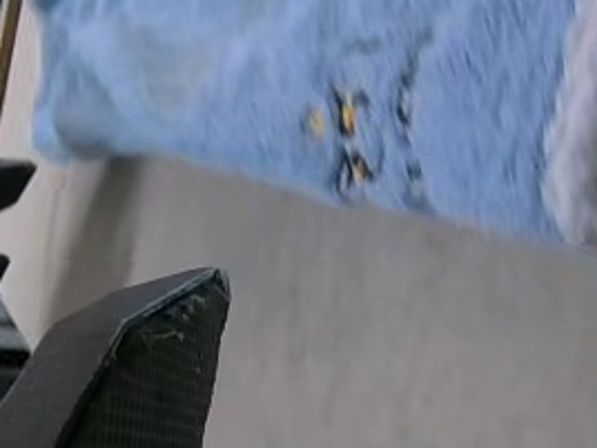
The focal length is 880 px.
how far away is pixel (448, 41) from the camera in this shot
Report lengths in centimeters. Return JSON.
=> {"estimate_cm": 13.4}
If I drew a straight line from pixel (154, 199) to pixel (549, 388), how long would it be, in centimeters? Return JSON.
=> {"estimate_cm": 25.2}
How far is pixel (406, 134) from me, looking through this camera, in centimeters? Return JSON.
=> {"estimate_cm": 14.2}
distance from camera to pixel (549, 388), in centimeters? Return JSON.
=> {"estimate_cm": 14.7}
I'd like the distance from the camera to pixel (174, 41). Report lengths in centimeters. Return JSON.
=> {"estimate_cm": 26.5}
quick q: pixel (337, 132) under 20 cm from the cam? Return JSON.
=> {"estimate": true}
